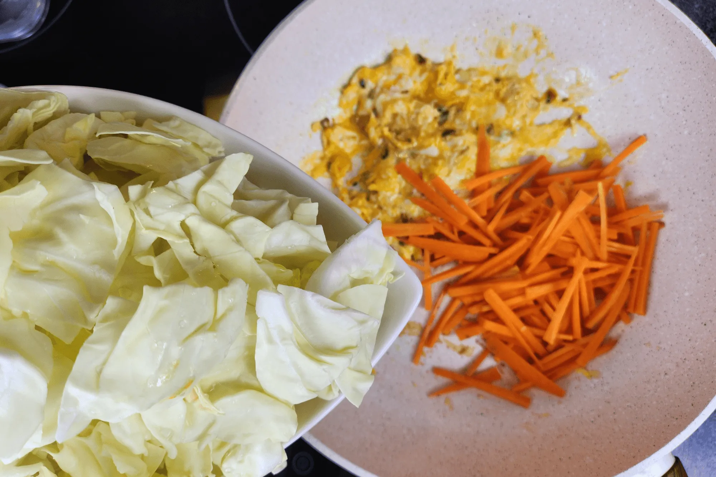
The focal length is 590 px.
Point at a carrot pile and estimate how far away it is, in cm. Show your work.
Position in the image: (529, 267)
Opposite edges: (426, 303), (660, 222)
Size in pixels = √((660 - 426)² + (303 - 222)²) = 248 px
Actual size ≈ 12.0 cm
Depth = focal length · actual size / size in pixels = 590 · 12.0 / 248 = 28.5 cm
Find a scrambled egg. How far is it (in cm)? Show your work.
Position in the image: (436, 127)
Opposite edges: (305, 160), (577, 100)
Size in pixels = √((577 - 305)² + (160 - 100)²) = 279 px
Actual size ≈ 13.8 cm
Depth = focal length · actual size / size in pixels = 590 · 13.8 / 279 = 29.2 cm
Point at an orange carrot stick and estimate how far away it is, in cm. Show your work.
Position in the image: (484, 387)
Opposite edges: (432, 368), (529, 402)
Size in pixels = √((529 - 432)² + (402 - 368)²) = 103 px
Actual size ≈ 4.9 cm
Depth = focal length · actual size / size in pixels = 590 · 4.9 / 103 = 28.1 cm
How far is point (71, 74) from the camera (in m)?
0.28
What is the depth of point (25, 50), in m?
0.28
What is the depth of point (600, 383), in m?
0.27
